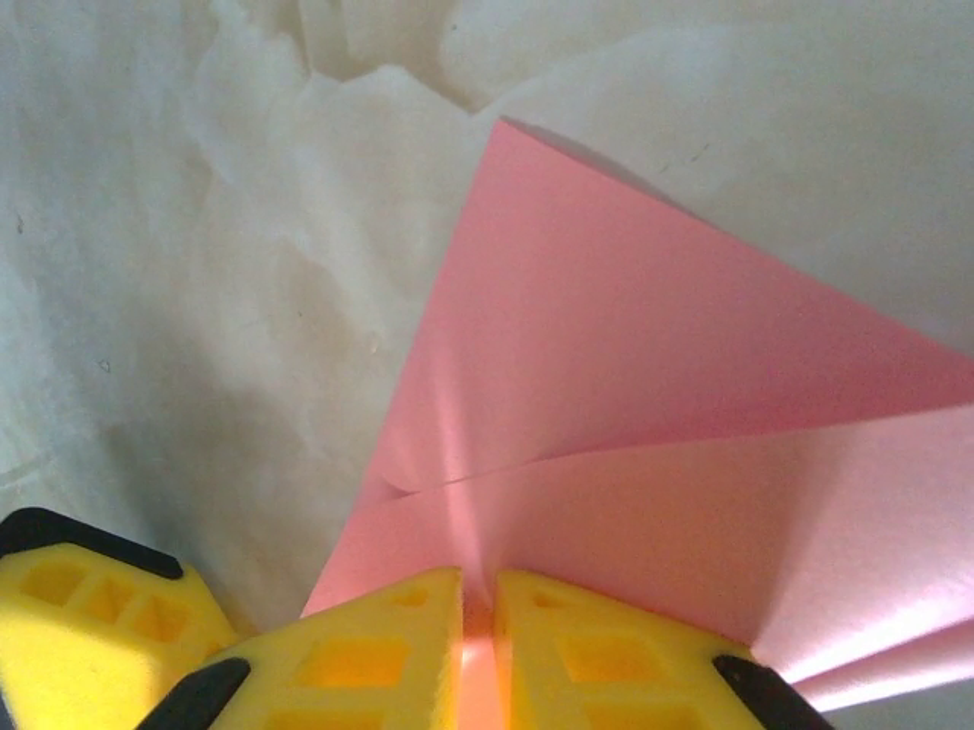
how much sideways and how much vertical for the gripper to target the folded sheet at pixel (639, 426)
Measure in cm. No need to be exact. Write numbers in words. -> Right: two centimetres, up: three centimetres
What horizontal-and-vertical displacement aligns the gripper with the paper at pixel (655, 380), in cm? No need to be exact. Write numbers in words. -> Right: two centimetres, up: four centimetres
